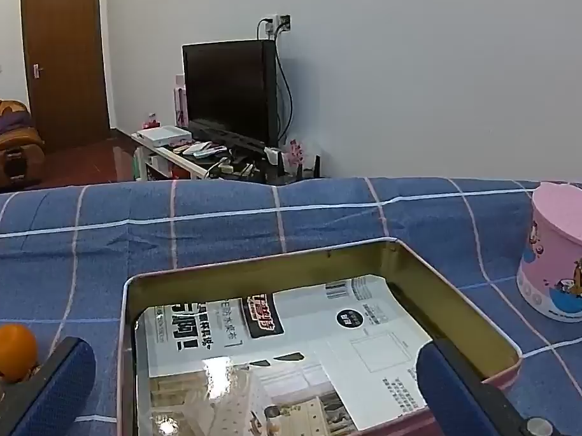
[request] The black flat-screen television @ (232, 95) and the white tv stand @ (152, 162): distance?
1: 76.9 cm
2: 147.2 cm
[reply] 1
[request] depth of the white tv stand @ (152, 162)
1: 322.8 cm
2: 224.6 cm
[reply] 2
